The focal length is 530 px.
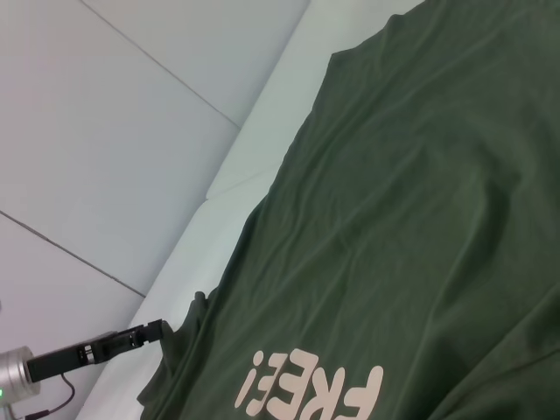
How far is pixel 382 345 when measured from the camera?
35.0 cm

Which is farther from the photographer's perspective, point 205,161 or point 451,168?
point 205,161

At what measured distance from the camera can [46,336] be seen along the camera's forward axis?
864mm

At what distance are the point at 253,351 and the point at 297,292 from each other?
0.222ft

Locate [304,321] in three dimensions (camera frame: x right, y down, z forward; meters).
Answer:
(0.017, 0.091, 0.445)

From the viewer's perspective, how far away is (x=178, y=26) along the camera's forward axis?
103.1 cm

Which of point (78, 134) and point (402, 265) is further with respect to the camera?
point (78, 134)

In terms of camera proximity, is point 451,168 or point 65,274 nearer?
point 451,168

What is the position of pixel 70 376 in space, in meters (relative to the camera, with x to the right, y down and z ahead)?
(-0.351, 0.267, 0.875)

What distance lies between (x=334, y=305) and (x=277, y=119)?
1.706ft

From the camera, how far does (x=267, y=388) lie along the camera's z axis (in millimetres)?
433

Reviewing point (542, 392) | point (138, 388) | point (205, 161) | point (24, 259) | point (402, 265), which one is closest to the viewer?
point (542, 392)

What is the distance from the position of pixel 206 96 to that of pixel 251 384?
716mm

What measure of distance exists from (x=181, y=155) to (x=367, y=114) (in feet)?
1.70

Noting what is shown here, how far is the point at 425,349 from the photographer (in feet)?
0.96

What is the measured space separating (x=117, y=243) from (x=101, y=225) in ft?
0.14

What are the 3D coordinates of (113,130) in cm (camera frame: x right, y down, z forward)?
(-30.5, -14.7, 94.8)

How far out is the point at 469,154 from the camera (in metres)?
0.39

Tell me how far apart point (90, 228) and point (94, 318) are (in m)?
0.15

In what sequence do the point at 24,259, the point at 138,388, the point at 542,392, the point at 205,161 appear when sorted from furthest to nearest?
the point at 205,161 → the point at 24,259 → the point at 138,388 → the point at 542,392

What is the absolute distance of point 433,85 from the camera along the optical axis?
19.68 inches

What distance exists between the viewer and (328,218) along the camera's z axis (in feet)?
1.69

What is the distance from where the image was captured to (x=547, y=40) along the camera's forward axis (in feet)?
1.31
